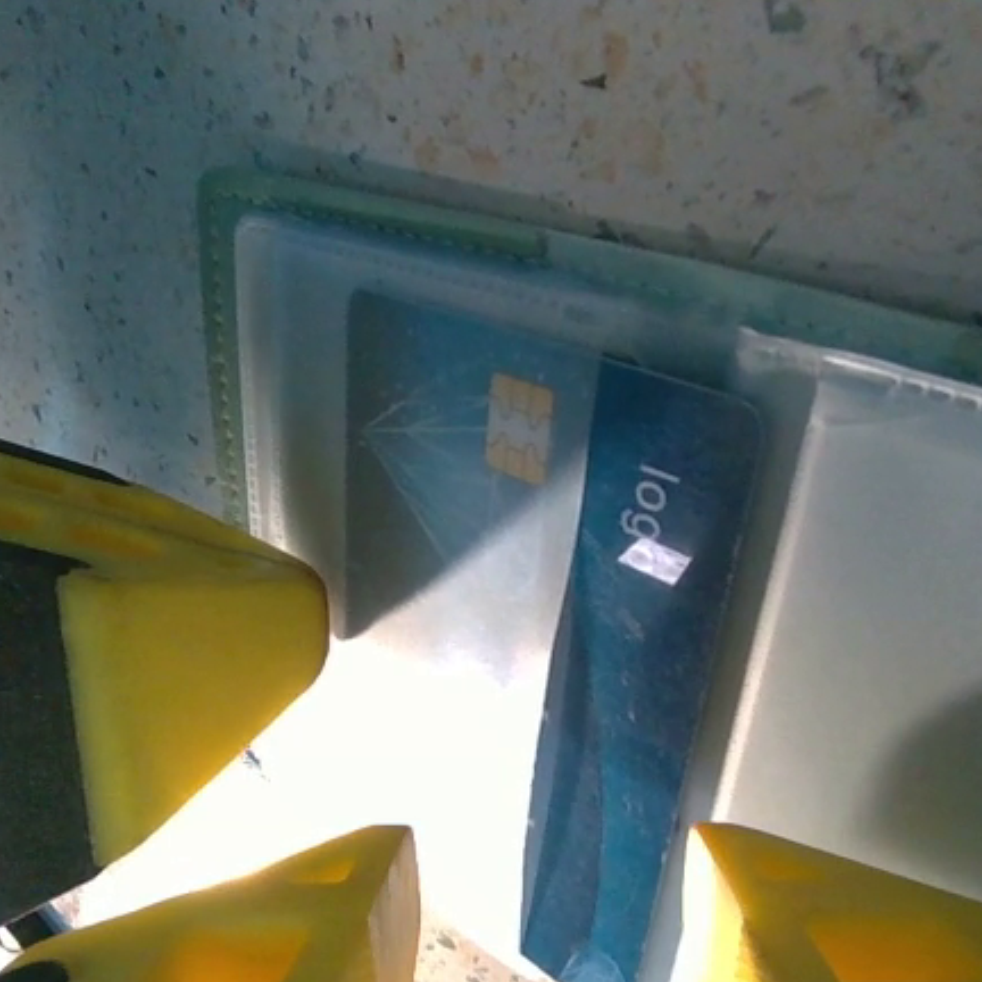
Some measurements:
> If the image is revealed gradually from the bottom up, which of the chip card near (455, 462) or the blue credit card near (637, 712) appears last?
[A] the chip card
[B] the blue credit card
[A] the chip card
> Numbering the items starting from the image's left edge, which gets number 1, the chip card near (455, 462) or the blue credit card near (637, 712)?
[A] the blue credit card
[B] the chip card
[B] the chip card
